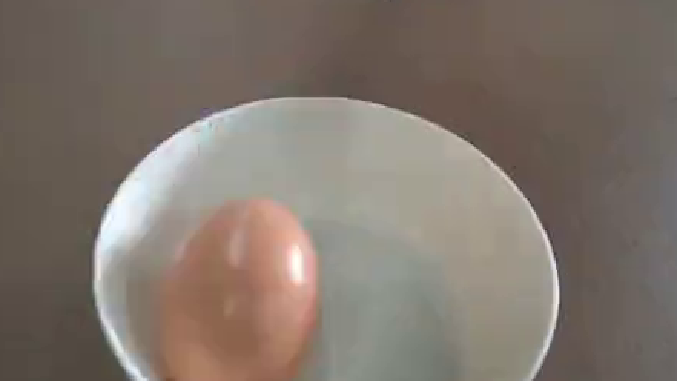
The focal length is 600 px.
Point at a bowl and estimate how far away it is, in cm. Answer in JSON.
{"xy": [485, 223], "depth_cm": 18.4}
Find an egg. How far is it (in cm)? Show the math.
Location: (238, 303)
Edge pixels: (157, 308), (317, 308)
Size in the image = 317 - 157 = 160 px
Physical size ≈ 4.2 cm
Depth = focal length · physical size / size in the image = 600 · 4.2 / 160 = 15.8 cm
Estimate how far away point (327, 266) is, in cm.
20.2
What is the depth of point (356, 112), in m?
0.197
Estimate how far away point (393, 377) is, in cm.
17.9
